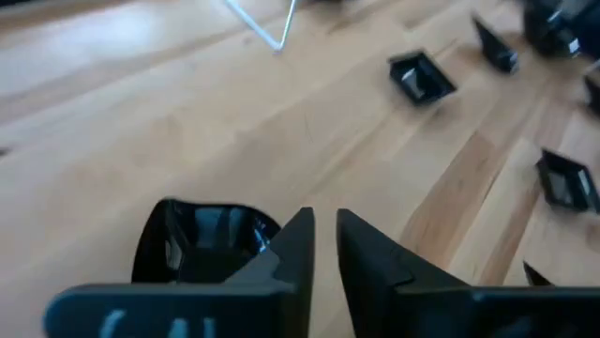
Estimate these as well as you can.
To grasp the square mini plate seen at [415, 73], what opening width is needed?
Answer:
Approximately 6.2 centimeters
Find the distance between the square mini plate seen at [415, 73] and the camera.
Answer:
Approximately 32.7 centimeters
